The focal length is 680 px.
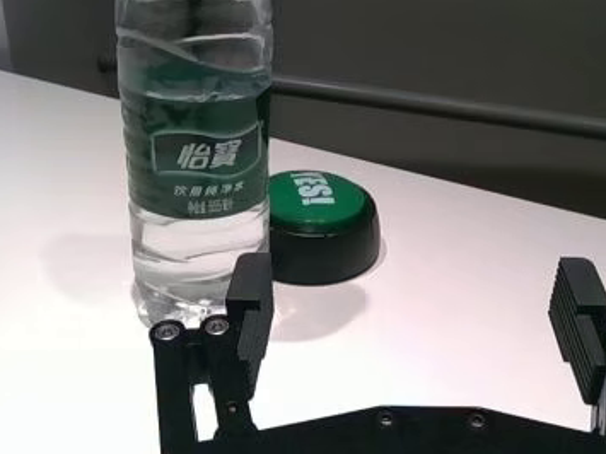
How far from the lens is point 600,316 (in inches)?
5.87

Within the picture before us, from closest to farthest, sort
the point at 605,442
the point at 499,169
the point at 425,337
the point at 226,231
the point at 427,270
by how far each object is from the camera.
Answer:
the point at 605,442 → the point at 226,231 → the point at 425,337 → the point at 427,270 → the point at 499,169

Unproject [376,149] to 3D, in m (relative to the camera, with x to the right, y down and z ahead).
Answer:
(0.109, -0.115, 0.987)

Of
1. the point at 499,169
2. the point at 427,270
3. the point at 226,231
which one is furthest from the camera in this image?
the point at 499,169

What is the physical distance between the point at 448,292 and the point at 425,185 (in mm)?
129

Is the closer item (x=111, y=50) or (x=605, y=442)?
(x=605, y=442)

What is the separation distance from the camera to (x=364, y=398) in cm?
28.3

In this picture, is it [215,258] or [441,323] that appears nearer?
[215,258]

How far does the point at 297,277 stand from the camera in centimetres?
35.3

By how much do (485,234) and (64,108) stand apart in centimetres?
35.0

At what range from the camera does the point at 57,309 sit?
329 mm

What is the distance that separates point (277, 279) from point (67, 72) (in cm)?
49.3

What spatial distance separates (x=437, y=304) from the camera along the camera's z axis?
1.129ft

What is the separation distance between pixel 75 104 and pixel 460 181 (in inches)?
23.02

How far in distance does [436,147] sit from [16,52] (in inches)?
21.84

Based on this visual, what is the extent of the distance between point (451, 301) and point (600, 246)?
0.123 m

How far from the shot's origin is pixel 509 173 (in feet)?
3.085

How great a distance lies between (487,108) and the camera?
2.368ft

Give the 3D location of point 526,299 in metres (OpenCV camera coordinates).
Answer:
(0.119, 0.039, 0.350)

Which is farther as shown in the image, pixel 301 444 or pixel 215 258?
pixel 215 258

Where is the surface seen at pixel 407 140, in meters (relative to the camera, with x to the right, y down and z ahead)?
(0.152, -0.125, 0.966)

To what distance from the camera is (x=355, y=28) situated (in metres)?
0.902

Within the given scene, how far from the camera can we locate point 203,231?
10.97 inches
